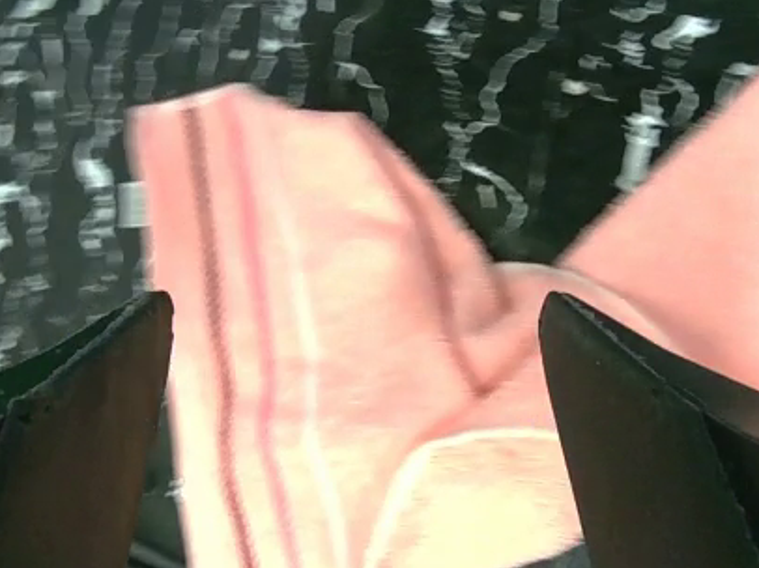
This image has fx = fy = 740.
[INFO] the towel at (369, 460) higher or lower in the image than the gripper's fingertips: lower
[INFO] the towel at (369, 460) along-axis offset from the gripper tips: 6cm
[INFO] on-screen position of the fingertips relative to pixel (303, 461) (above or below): above
